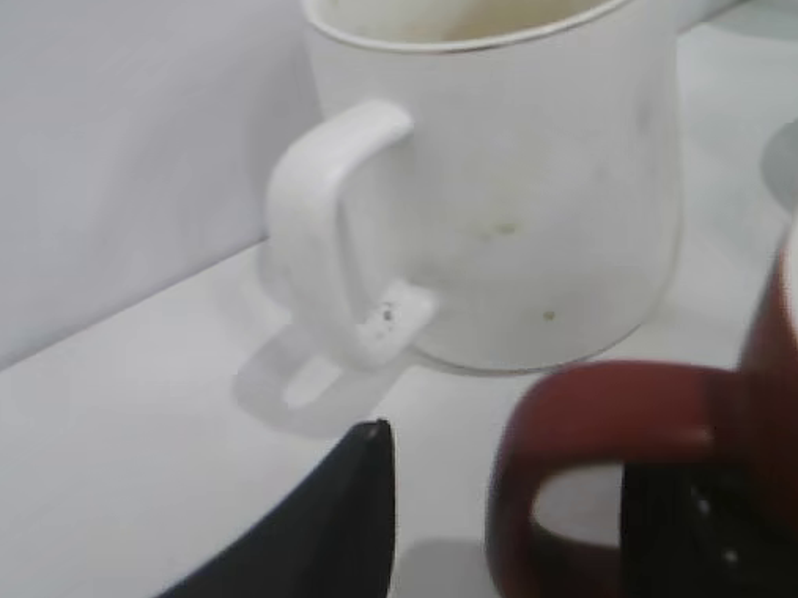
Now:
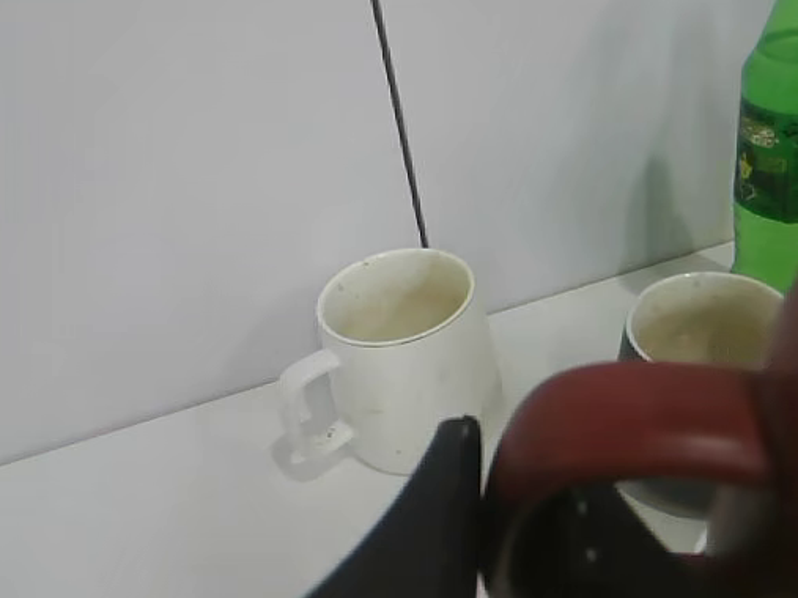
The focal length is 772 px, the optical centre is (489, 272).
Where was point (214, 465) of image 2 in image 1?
[110, 458]
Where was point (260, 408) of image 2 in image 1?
[172, 324]
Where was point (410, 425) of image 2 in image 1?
[577, 247]
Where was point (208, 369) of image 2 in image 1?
[30, 267]
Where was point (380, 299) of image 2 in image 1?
[399, 22]
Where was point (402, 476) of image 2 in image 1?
[551, 369]
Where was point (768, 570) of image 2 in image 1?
on the gripper
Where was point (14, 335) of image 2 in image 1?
out of view
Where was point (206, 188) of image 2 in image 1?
out of view
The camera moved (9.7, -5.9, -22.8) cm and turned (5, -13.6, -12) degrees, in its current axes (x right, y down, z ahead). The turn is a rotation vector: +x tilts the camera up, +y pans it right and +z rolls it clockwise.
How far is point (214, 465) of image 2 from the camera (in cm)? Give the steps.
In image 1: (110, 458)
Lens distortion: small
With the camera's turn undone = (110, 458) rotated by (-5, 13.6, 12) degrees = (277, 451)
Parallax in x = 277 - 214 = 63 px
Pixels from centre = 277 - 489 = -212 px
Depth = (focal length * move right - pixels from centre * move ahead) / parallax = (772 * 9.7 - (-212) * (-22.8)) / 63 = (7488.4 - 4833.6) / 63 = 2654.8 / 63 = 42.1 cm
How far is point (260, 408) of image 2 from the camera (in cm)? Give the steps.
In image 1: (172, 324)
Lens distortion: small
With the camera's turn undone = (172, 324) rotated by (-5, 13.6, 12) degrees = (358, 341)
Parallax in x = 358 - 260 = 98 px
Pixels from centre = 358 - 489 = -131 px
Depth = (focal length * move right - pixels from centre * move ahead) / parallax = (772 * 9.7 - (-131) * (-22.8)) / 98 = (7488.4 - 2986.8) / 98 = 4501.6 / 98 = 45.9 cm
